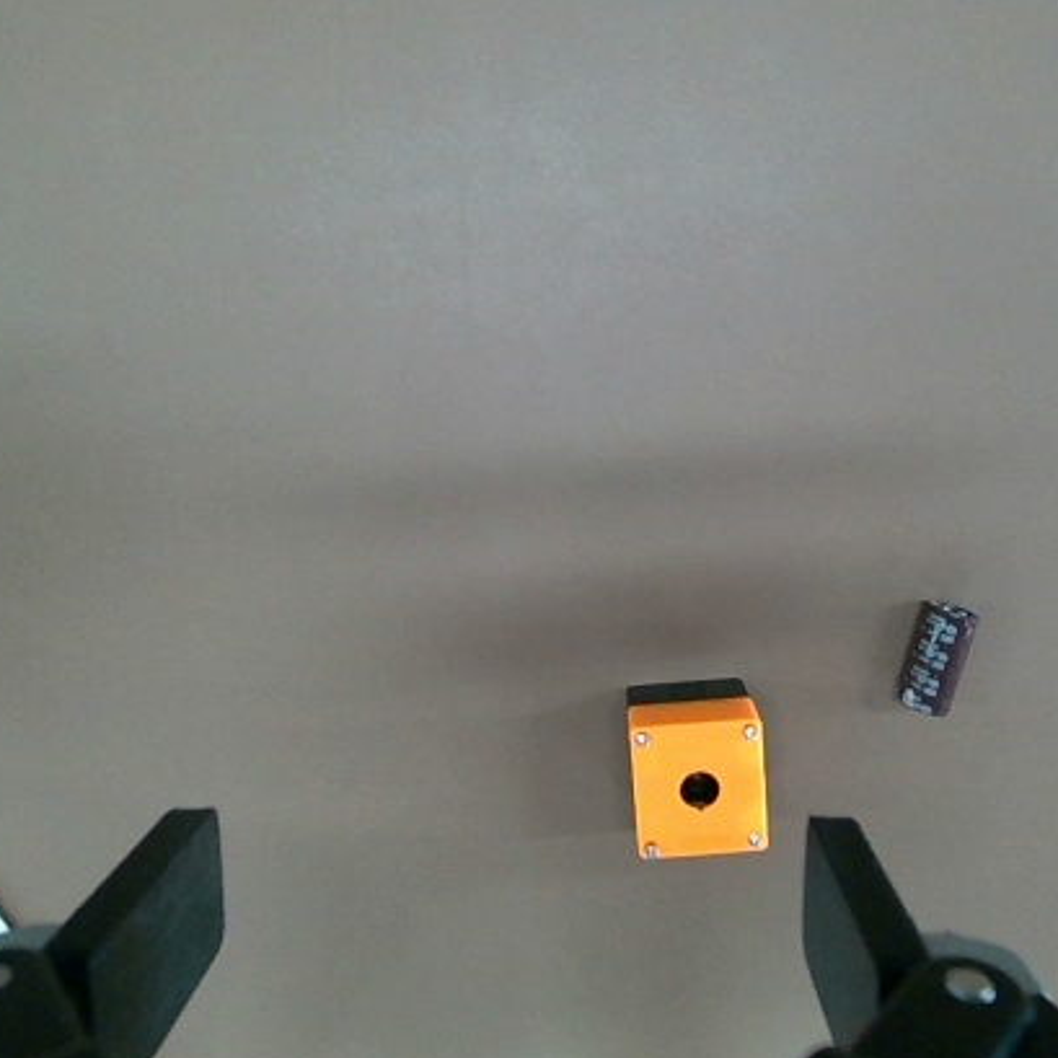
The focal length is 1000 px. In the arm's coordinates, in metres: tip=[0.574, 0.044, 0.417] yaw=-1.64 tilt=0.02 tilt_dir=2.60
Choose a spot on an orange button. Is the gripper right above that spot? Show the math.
Orange button: at (694, 751)
Spot straight below the gripper: (570, 481)
Gap right in the picture ≈ 0.067 m
Gap up in the picture ≈ -0.142 m
Picture right, in the arm's axes = (cos(yaw), sin(yaw)) = (cos(-1.64), sin(-1.64)) = (-0.069, -0.998)
Picture up, in the arm's axes = (-sin(yaw), cos(yaw)) = (0.998, -0.069)
Move = gap right · picture right + gap up · picture up = 0.067 · (-0.069, -0.998) + (-0.142) · (0.998, -0.069) = (-0.146, -0.057) m
Goal = tip + move = (0.574, 0.044) + (-0.146, -0.057) = (0.428, -0.013) m
Length of the move = √((-0.146)² + (-0.057)²) = 0.157 m
Lined up (within 0.02 m)? 0.157 ≥ 0.02, so no
